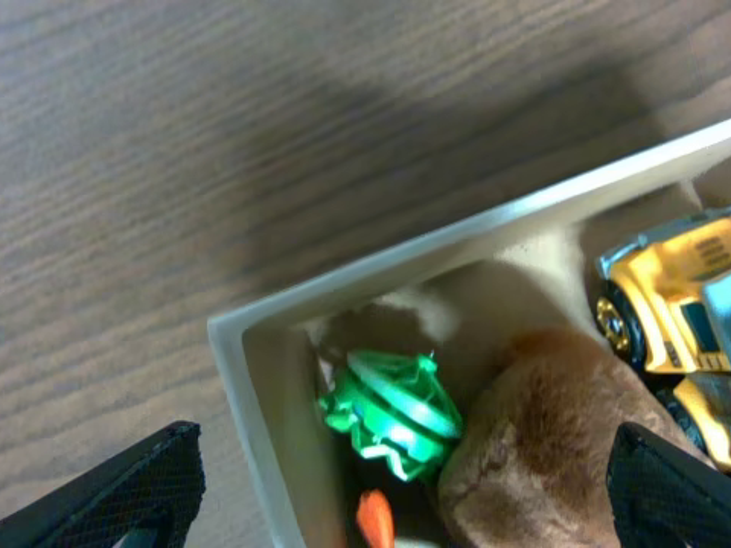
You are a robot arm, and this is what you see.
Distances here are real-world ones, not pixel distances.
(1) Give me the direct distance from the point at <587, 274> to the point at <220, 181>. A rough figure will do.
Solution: 0.17 metres
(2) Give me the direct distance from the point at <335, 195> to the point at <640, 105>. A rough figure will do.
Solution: 0.14 metres
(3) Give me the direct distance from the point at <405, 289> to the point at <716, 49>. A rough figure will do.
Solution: 0.18 metres
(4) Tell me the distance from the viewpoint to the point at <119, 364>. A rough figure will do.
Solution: 0.22 metres
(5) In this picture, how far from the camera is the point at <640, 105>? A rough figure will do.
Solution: 0.22 metres
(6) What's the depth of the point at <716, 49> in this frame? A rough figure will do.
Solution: 0.21 metres
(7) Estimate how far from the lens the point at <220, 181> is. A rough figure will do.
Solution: 0.23 metres
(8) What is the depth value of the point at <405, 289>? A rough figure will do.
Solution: 0.21 metres
